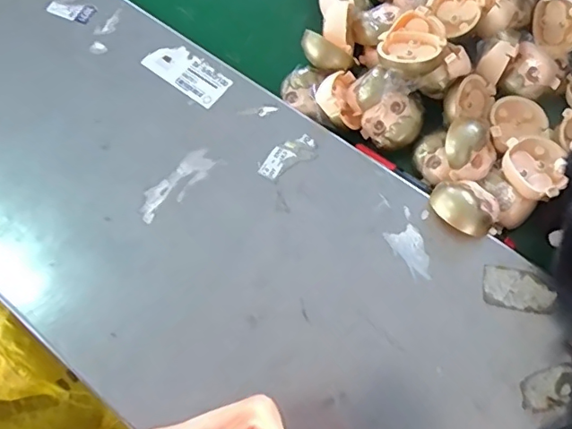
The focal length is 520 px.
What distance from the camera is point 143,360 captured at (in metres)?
0.376

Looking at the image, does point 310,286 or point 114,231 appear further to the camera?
point 114,231

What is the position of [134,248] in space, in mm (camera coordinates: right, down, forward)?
(-107, 22, 404)

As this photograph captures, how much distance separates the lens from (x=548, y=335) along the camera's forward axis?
32.6 cm

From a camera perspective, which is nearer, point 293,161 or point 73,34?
point 293,161

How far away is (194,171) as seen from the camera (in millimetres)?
412

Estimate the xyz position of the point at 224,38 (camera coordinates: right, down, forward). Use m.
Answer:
(-0.056, -0.168, 0.488)

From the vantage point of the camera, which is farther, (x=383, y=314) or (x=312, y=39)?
(x=312, y=39)

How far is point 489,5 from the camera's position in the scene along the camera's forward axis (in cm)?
39.8

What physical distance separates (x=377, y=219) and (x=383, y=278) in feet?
0.139

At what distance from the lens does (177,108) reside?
1.429ft

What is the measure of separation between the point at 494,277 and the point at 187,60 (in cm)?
30.1

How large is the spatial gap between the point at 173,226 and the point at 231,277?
6.1 cm

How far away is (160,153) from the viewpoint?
423 millimetres

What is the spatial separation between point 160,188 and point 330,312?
162 millimetres

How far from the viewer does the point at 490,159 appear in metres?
0.372

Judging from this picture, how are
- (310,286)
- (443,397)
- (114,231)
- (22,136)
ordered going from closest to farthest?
(443,397) → (310,286) → (114,231) → (22,136)

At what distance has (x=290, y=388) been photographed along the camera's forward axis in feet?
1.147

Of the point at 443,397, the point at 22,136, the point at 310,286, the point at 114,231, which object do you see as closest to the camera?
the point at 443,397

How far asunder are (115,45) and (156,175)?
5.42 inches

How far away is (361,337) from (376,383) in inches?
1.17

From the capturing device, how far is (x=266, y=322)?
370 millimetres

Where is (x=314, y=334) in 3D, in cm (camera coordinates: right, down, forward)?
(2.1, 7.8, 35.7)
